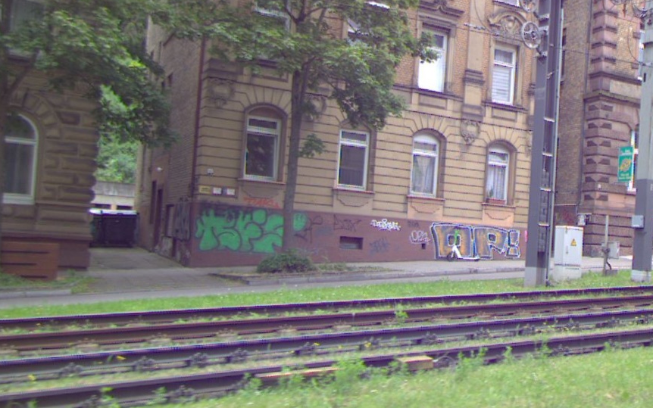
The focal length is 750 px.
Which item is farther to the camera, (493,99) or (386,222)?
(493,99)

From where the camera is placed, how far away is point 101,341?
29.4ft

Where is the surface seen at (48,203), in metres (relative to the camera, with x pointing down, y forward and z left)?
(-0.02, 21.53, 7.14)

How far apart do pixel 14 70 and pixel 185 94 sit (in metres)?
5.33

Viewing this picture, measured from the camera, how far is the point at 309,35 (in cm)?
1756

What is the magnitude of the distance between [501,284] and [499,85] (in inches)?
562

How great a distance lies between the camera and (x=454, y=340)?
8626 millimetres

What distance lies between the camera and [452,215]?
2591 centimetres

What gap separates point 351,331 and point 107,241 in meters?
25.2

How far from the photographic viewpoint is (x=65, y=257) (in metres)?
21.6

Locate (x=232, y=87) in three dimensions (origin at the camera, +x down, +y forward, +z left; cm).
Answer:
(-334, 2322, 269)

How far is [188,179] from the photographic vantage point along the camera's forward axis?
23619 mm

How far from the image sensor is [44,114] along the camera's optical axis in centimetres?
2142

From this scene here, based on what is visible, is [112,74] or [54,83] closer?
[112,74]

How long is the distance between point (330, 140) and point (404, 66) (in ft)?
12.2

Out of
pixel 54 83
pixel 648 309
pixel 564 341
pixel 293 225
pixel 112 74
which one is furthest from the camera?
pixel 293 225

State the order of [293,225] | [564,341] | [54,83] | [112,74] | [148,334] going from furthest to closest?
[293,225] → [54,83] → [112,74] → [148,334] → [564,341]

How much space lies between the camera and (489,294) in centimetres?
1235

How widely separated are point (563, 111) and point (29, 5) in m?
20.4

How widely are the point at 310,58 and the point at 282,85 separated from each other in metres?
4.94

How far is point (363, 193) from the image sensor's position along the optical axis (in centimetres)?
2461

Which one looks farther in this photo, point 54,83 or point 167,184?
point 167,184

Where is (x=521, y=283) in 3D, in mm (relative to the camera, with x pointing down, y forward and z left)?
(1570, 14790, -3966)
